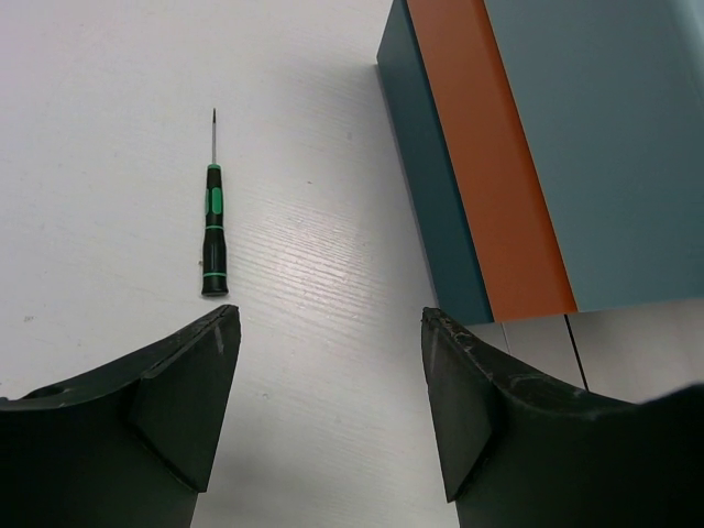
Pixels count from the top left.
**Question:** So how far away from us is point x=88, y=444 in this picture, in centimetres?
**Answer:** Roughly 6.4cm from the viewpoint.

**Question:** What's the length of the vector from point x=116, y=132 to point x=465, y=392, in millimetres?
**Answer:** Roughly 331mm in a straight line.

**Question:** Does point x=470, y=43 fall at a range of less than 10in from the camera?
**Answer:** yes

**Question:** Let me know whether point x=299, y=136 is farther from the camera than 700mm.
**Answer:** no

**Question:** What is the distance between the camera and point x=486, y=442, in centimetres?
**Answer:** It's 8.0cm away.

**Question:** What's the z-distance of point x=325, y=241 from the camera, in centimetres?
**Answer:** Somewhere near 32.9cm.

